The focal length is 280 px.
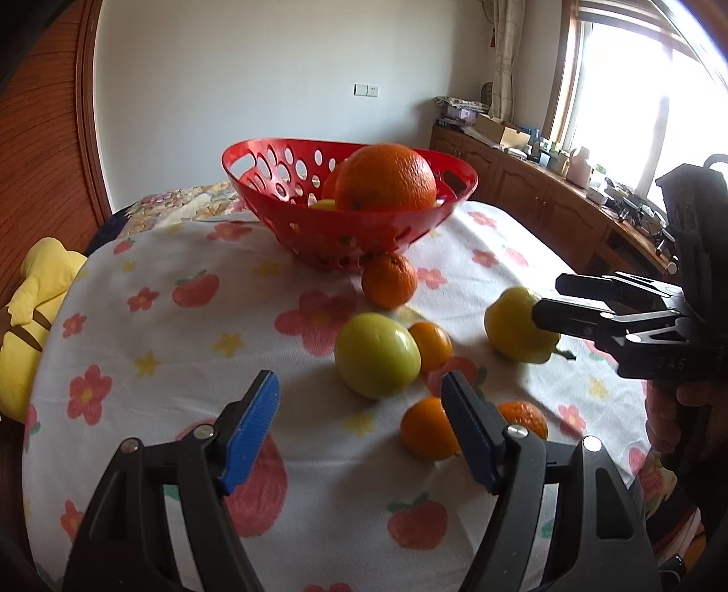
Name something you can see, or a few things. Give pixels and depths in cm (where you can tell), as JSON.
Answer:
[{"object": "green apple", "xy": [375, 355], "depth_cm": 14.9}, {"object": "yellow plush toy", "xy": [32, 300]}, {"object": "red basket", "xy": [409, 227], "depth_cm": 19.4}, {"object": "yellow pear", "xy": [514, 328], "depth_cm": 18.3}]

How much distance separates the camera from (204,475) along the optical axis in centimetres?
5.3

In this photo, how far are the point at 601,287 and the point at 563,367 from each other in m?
0.084

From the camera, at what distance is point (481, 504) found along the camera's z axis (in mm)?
124

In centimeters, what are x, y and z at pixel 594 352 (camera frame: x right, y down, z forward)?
(25.1, 5.5, 22.2)

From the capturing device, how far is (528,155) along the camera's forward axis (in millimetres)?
1320

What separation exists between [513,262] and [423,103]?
2029 mm

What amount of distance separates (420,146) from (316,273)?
2.162 meters

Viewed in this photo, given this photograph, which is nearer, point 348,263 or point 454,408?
point 454,408

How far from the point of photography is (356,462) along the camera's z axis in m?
0.142

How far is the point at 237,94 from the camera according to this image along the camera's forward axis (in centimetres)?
130.5

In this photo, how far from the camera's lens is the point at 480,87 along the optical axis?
65.36 inches

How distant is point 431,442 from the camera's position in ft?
0.421

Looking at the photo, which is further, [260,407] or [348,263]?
[348,263]

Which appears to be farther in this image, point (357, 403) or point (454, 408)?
point (357, 403)

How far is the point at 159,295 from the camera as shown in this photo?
8.43 inches

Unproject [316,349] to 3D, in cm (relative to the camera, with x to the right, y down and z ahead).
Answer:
(-3.3, 3.4, 19.9)

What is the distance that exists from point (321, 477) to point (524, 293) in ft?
0.618
